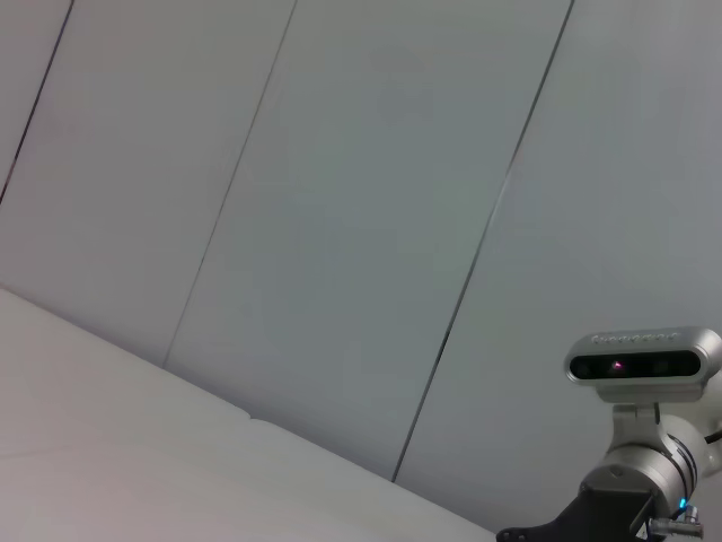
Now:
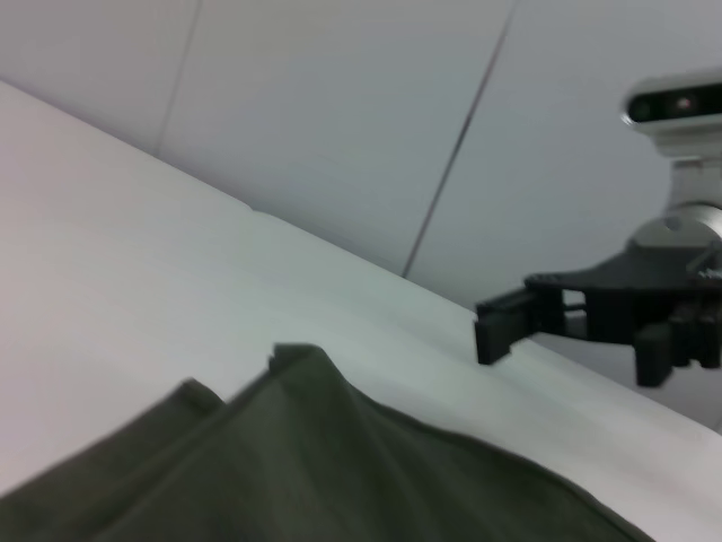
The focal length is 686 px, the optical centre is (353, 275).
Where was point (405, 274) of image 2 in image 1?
[394, 479]
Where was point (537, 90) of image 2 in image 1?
[504, 311]
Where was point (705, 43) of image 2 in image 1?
[646, 273]
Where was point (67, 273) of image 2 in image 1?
[85, 501]
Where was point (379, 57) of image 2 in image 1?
[366, 280]
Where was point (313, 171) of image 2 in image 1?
[307, 379]
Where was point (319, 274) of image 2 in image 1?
[312, 485]
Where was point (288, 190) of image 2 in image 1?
[284, 397]
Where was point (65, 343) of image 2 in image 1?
out of view
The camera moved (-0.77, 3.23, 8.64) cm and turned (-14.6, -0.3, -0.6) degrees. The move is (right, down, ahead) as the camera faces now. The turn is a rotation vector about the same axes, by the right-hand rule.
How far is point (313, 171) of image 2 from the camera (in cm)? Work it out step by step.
Match in image 1: (307, 379)
Lens distortion: small
Corrected for the turn = (307, 379) rotated by (14.6, 0.3, 0.6) degrees = (311, 203)
Shift in y = 203 − 171 = 32 px
Pixels from centre = 203 − 275 = -72 px
Depth = (focal length × move down − pixels from centre × move ahead) ÷ shift = (686 × 3.23 − (-72) × 8.64) ÷ 32 = (2215.78 − (-622.08)) ÷ 32 = 2837.86 ÷ 32 = 88.7 cm
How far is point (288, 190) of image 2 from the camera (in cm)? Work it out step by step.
Match in image 1: (284, 397)
Lens distortion: small
Corrected for the turn = (284, 397) rotated by (14.6, 0.3, 0.6) degrees = (288, 220)
Shift in y = 220 − 190 = 30 px
Pixels from centre = 220 − 275 = -55 px
Depth = (focal length × move down − pixels from centre × move ahead) ÷ shift = (686 × 3.23 − (-55) × 8.64) ÷ 30 = (2215.78 − (-475.2)) ÷ 30 = 2690.98 ÷ 30 = 89.7 cm
